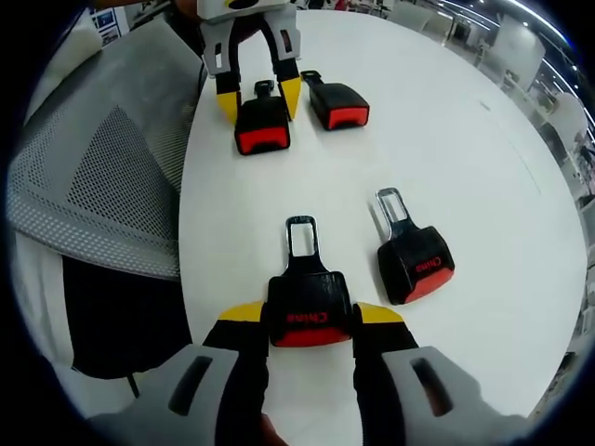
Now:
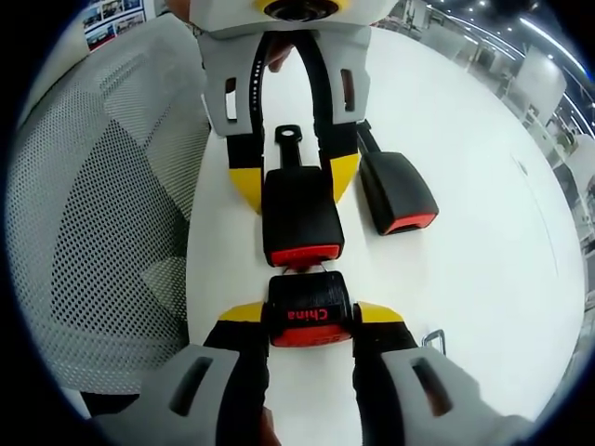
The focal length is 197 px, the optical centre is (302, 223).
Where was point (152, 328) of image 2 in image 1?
[150, 231]
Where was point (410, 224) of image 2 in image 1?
[348, 119]
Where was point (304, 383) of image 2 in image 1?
[273, 246]
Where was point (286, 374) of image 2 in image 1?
[257, 239]
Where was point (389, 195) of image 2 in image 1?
[324, 104]
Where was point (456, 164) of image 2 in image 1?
[401, 98]
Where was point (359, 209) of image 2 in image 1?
[309, 124]
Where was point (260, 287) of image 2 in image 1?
[236, 177]
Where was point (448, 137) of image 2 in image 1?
[394, 82]
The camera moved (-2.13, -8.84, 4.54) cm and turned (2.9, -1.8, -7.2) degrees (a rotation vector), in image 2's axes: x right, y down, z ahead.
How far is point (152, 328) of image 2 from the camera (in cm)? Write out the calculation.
Match in image 1: (150, 231)
Lens distortion: too large to triangulate
Depth by eye ≈ 10.8 cm
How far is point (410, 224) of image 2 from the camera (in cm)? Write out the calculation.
Match in image 1: (348, 119)
Lens distortion: too large to triangulate
Depth by eye ≈ 13.8 cm
